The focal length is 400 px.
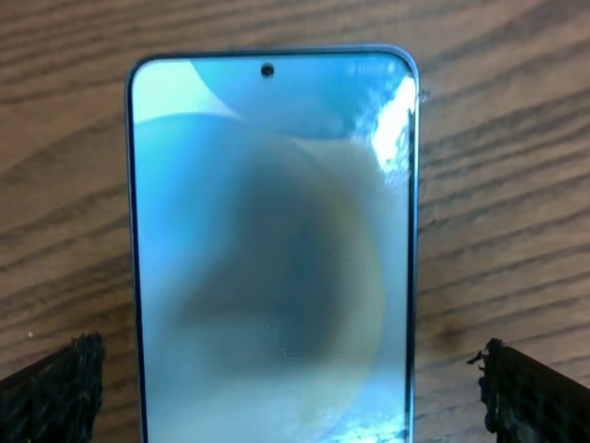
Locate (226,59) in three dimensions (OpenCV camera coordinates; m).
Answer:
(-0.017, -0.041, 0.102)

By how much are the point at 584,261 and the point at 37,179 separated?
15.7 cm

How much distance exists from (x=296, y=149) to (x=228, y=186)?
0.020m

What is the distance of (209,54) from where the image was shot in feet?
0.350

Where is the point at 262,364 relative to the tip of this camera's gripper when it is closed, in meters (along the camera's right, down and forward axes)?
(-0.008, 0.005, 0.013)

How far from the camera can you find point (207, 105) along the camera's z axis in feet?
0.338

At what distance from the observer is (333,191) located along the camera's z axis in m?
0.103

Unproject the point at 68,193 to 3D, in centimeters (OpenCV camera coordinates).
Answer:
(-6.6, -0.8, 11.6)

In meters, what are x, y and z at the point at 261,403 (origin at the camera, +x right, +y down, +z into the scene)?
(-0.009, 0.050, 0.109)

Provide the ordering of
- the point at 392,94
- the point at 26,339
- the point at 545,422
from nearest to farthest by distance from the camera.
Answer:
1. the point at 545,422
2. the point at 392,94
3. the point at 26,339

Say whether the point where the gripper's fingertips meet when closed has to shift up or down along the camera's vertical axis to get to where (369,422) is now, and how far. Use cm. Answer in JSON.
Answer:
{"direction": "down", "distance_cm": 2.1}

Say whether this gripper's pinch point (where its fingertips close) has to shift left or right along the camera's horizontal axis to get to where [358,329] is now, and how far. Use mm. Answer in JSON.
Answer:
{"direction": "right", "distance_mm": 17}

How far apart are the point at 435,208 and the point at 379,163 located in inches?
0.88

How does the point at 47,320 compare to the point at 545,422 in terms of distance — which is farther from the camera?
the point at 47,320

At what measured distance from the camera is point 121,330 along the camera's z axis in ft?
0.387

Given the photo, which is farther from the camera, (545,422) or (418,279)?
(418,279)

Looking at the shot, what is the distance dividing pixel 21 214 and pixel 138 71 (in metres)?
0.056

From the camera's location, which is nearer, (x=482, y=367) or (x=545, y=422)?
(x=545, y=422)

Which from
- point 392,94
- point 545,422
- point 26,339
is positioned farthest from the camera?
point 26,339

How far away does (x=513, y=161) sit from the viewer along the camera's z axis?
10.8 centimetres

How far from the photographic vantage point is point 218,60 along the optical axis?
0.335 feet

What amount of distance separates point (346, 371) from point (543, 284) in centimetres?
6.0

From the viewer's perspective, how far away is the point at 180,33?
0.110 meters

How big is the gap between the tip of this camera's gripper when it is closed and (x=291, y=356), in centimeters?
1.3

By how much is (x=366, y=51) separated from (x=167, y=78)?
52mm

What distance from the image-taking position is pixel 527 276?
0.362ft

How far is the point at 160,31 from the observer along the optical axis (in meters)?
0.111
